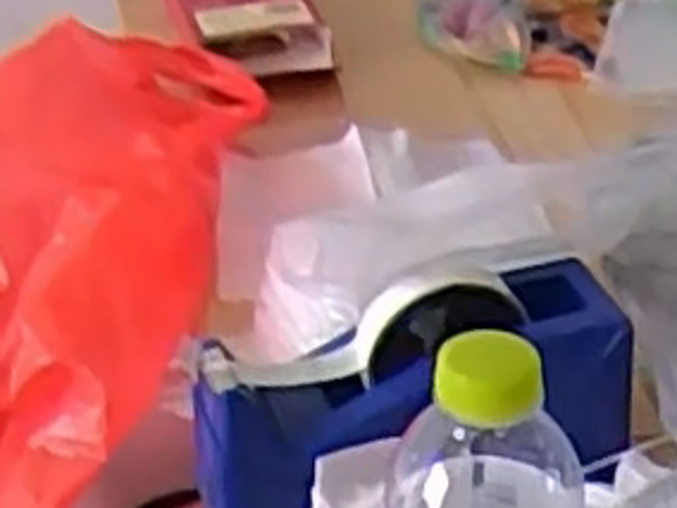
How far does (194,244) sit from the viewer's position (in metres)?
0.92

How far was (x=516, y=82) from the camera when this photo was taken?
1.10 m

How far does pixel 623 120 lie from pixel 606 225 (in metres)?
0.33

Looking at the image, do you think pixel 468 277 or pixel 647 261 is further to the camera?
pixel 647 261

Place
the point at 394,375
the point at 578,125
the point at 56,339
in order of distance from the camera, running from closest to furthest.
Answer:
the point at 394,375 < the point at 56,339 < the point at 578,125

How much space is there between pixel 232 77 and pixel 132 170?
199 millimetres

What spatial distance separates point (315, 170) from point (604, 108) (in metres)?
0.24

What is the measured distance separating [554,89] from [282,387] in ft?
1.57

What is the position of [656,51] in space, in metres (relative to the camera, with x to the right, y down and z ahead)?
(0.246, -0.156, 1.170)

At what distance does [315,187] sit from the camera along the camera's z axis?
962 millimetres

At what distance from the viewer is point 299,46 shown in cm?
111.0

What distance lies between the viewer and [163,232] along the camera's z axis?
2.904 ft

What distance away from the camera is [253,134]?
104.5cm

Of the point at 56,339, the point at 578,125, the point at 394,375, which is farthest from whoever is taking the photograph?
the point at 578,125

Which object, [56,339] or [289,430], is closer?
[289,430]

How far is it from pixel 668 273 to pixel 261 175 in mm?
295

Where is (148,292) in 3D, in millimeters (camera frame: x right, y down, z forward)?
(-108, 22, 873)

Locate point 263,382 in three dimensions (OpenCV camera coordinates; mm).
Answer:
(-34, 58, 687)

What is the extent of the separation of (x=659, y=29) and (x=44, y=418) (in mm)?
611

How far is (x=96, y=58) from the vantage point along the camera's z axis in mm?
1045

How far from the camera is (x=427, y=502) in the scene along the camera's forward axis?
1.628 ft

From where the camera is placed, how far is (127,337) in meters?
0.86
